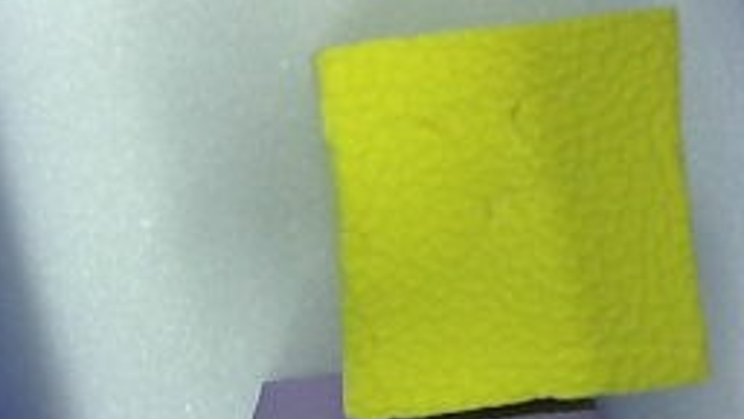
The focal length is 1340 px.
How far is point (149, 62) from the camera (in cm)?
27.5
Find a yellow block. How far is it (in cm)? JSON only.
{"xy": [515, 234], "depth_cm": 21.5}
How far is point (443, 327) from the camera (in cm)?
21.6
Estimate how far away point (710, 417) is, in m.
0.283
